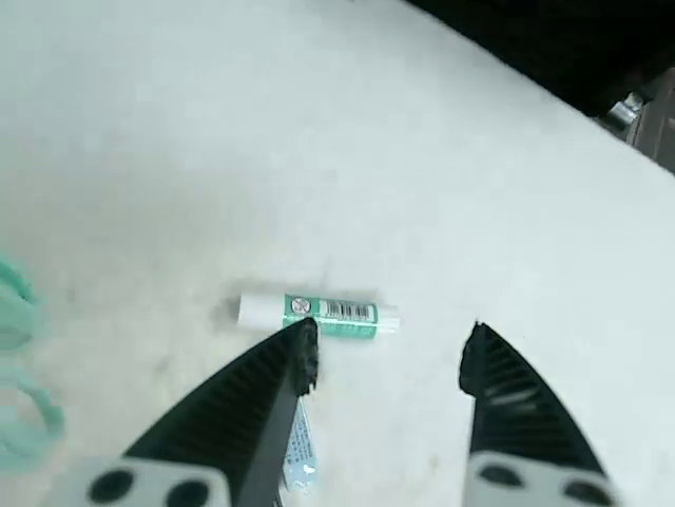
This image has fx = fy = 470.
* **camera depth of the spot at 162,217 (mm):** 252
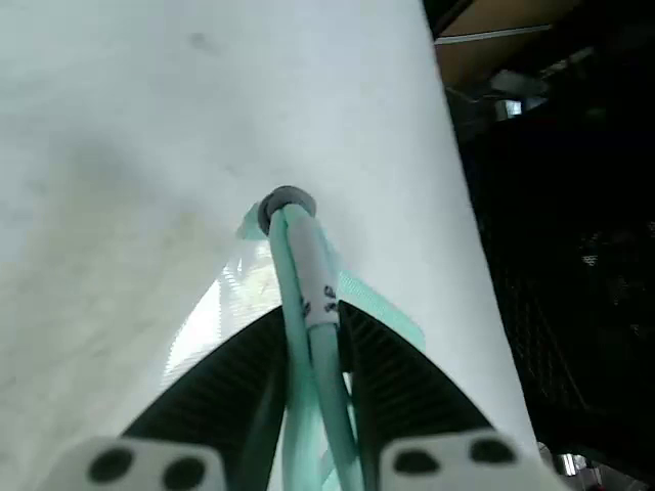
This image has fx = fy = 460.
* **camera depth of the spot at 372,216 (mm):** 360
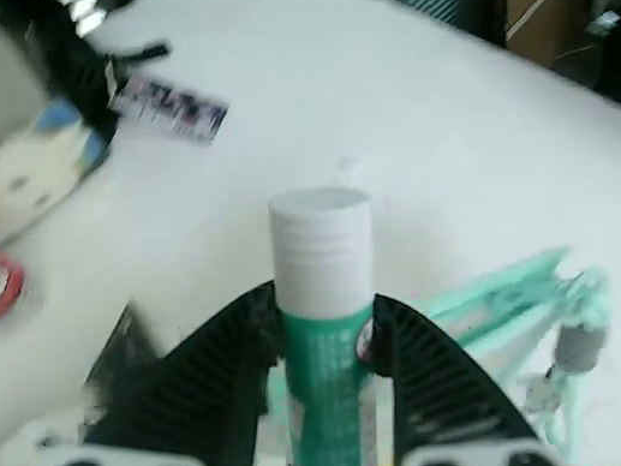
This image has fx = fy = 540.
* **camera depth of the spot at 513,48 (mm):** 1172
